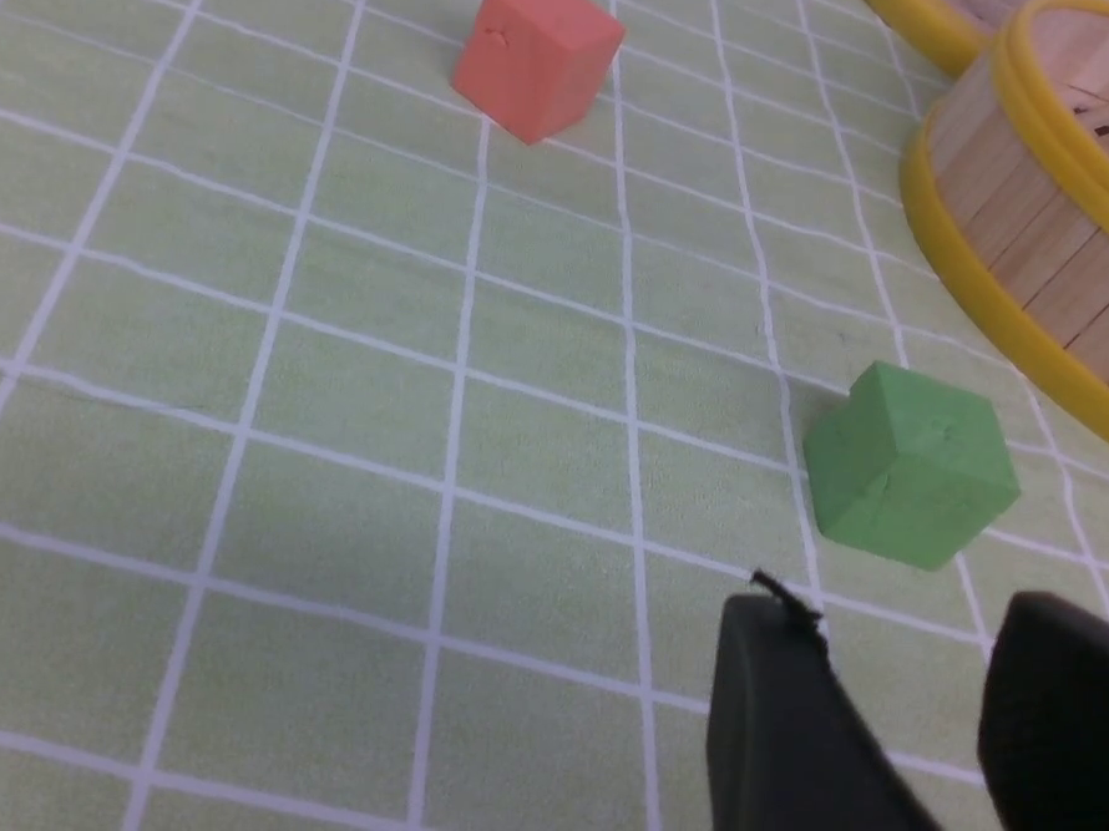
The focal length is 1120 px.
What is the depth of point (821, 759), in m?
0.08
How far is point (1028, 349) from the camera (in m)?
0.38
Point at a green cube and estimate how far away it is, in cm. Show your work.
Position in the image: (906, 452)
Endpoints: (808, 434), (1012, 502)
Size in the image = sqrt((1012 - 808)^2 + (502 - 434)^2) = 215 px
Physical size: about 5.3 cm
Depth = focal length * physical size / size in the image = 1120 * 5.3 / 215 = 27.6 cm
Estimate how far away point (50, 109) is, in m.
0.29
